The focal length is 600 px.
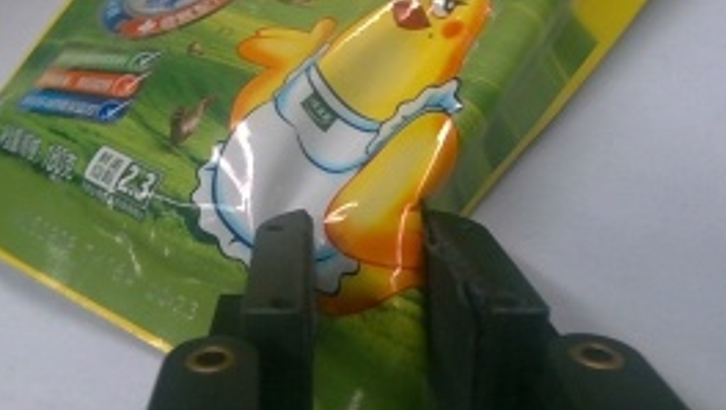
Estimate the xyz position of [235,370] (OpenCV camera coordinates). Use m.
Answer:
(-0.014, 0.017, 0.062)

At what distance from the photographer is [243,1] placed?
13.0 cm

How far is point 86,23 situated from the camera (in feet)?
0.488

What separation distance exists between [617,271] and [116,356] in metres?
0.098

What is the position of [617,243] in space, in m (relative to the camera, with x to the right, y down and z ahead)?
(0.046, 0.007, 0.114)

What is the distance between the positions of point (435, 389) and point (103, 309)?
0.057 metres

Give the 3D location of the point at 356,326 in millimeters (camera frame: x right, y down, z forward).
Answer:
(-1, 17, 83)

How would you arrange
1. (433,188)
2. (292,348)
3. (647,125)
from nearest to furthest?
(292,348) < (433,188) < (647,125)

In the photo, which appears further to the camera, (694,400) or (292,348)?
(694,400)

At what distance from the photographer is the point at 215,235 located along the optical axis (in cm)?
9.0

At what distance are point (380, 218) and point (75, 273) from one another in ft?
0.183

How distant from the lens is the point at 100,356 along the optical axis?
4.70 inches

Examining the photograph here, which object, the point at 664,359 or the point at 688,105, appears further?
the point at 688,105

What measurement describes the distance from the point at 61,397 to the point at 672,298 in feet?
0.384

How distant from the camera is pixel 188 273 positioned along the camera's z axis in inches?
3.56

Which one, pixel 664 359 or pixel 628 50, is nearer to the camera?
pixel 664 359

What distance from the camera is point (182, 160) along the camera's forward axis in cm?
9.7

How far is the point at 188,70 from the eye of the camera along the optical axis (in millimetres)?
127

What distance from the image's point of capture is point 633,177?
4.72 inches

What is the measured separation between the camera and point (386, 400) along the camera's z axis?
8.0 cm

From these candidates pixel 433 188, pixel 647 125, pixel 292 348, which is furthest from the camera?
pixel 647 125
